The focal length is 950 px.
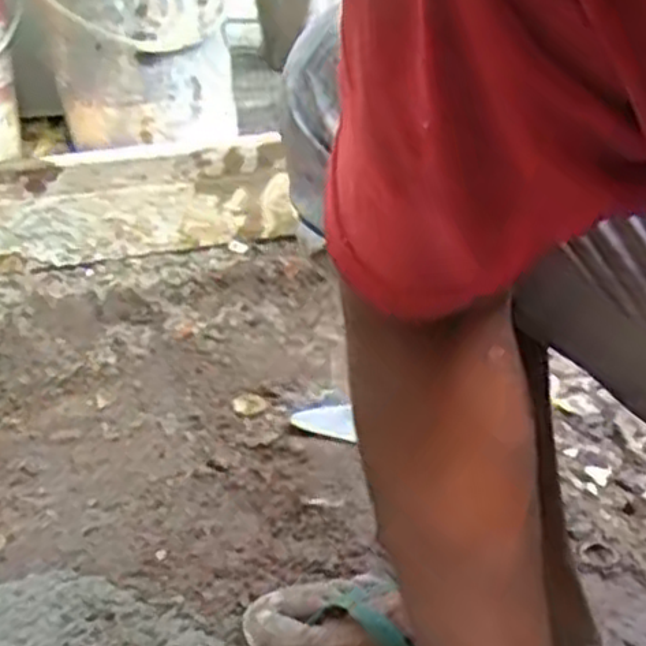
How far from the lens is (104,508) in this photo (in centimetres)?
90.9

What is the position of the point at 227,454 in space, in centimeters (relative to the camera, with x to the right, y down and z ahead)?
(-10.1, 13.9, 100.1)

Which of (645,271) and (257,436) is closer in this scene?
(645,271)

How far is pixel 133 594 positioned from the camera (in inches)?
30.80

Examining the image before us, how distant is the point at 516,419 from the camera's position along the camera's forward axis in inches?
17.99

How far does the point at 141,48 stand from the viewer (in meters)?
1.380

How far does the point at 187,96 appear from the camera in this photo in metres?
1.428

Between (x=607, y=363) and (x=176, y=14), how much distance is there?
3.267ft

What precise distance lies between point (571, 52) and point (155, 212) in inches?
36.07

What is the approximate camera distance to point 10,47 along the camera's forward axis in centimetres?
146.5

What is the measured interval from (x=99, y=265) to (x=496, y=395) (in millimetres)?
787

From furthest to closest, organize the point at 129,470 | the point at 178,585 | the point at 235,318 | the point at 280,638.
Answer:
the point at 235,318 > the point at 129,470 > the point at 178,585 > the point at 280,638

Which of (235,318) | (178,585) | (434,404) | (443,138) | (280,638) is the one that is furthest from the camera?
(235,318)

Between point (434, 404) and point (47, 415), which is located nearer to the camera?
point (434, 404)

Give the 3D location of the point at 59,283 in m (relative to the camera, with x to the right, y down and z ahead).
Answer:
(-0.316, -0.048, 1.128)

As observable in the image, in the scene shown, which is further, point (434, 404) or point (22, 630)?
point (22, 630)

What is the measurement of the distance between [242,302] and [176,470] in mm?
266

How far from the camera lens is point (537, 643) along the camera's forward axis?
0.441 m

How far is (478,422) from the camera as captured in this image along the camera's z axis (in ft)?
1.461

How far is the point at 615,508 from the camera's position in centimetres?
92.7

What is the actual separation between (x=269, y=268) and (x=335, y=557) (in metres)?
0.452

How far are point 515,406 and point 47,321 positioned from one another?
76.5cm

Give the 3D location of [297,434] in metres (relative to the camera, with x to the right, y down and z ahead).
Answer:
(-0.028, 0.119, 1.007)
